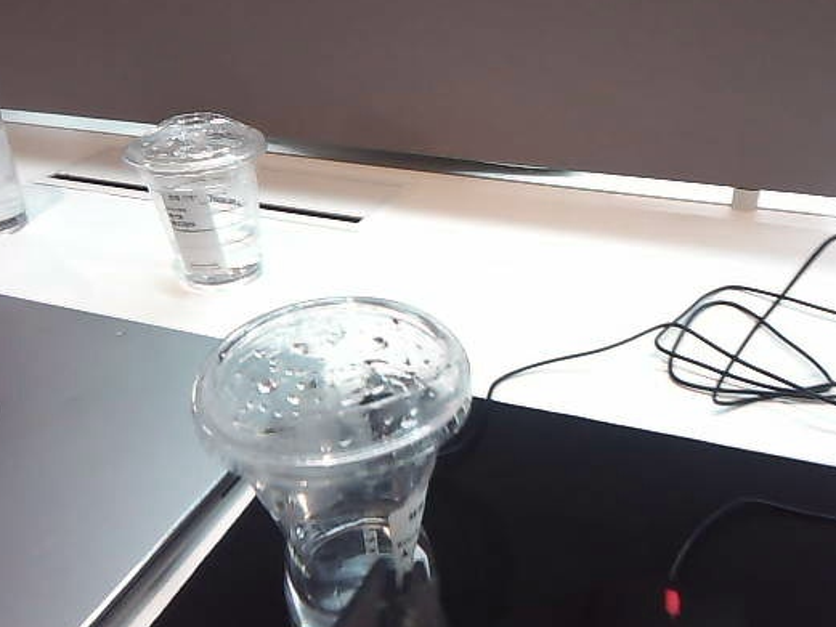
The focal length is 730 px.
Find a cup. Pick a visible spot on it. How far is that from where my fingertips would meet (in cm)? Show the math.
Where the fingertips would meet: at (403, 592), depth ≈ 9.6 cm
Cup: at (328, 400), depth ≈ 22.9 cm
Forward = object depth − fingertip depth = 22.9 − 9.6 = 13.3 cm
Right of the fingertips ≈ -3.6 cm
Down from the fingertips ≈ -0.8 cm
Distance = √(forward² + right² + down²) = √(13.3² + (-3.6)² + (-0.8)²) = 13.8 cm
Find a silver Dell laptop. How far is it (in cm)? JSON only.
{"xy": [82, 470], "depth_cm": 36.3}
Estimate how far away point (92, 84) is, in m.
0.86
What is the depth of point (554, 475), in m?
0.37
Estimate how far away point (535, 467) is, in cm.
37.6
